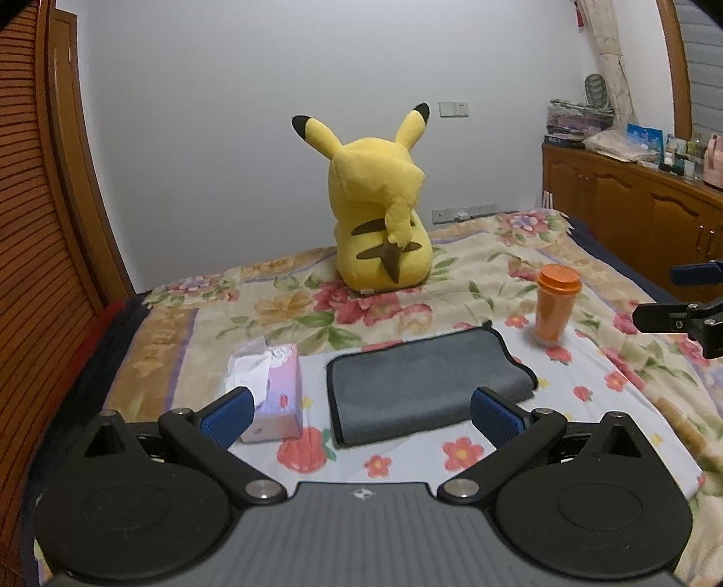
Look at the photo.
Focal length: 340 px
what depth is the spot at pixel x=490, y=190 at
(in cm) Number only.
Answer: 175.9
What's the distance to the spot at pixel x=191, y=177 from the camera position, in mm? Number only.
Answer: 1437
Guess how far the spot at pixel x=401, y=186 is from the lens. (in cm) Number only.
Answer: 66.0
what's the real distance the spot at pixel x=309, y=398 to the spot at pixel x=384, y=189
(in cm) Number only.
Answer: 43.5
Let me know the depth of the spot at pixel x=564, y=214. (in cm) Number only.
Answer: 102.3
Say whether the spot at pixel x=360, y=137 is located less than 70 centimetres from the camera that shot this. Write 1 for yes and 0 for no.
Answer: 0
